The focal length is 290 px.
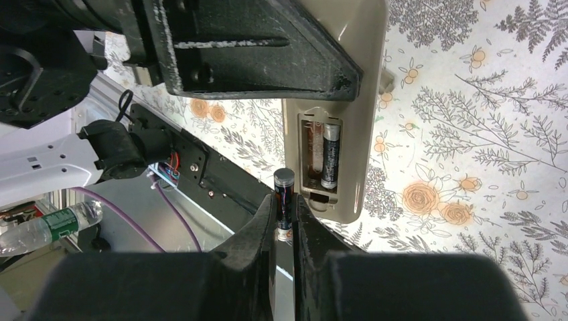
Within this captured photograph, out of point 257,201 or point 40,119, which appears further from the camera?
point 257,201

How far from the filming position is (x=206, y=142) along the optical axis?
492 millimetres

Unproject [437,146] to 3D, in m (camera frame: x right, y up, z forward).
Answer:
(0.168, 0.019, 0.323)

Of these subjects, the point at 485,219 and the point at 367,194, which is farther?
the point at 367,194

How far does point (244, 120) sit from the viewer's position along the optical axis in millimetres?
442

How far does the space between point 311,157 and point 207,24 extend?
84 millimetres

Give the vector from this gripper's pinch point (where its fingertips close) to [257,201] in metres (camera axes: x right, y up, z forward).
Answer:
(-0.047, -0.043, 0.324)

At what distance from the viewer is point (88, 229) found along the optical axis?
0.771 metres

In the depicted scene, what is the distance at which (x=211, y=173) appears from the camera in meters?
0.505

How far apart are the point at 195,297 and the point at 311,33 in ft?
0.354

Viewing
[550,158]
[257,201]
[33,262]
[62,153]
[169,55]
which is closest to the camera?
[169,55]

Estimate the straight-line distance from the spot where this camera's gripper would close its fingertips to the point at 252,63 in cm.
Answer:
6.8

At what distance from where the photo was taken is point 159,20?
117 mm

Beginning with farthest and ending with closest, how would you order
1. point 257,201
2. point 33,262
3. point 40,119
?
point 33,262
point 257,201
point 40,119

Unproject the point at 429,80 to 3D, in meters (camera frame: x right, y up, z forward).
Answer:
(0.153, 0.090, 0.309)

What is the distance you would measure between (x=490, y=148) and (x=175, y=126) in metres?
0.472

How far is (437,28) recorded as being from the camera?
11.55 inches

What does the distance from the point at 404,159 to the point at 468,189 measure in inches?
2.95

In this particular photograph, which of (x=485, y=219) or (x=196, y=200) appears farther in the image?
(x=196, y=200)

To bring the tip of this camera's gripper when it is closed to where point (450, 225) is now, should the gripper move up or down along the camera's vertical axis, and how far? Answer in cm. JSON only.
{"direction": "down", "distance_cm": 5.4}

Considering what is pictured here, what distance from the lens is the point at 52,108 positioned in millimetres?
212

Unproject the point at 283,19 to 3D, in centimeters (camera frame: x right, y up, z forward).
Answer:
(-0.1, 5.8, 11.5)

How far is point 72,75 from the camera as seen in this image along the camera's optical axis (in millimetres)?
193

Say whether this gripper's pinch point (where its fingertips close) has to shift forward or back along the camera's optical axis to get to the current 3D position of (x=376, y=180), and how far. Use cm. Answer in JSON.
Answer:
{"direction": "forward", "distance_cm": 21.8}

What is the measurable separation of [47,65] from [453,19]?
1.124 ft

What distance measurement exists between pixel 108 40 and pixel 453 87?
1.929ft

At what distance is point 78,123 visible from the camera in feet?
2.224
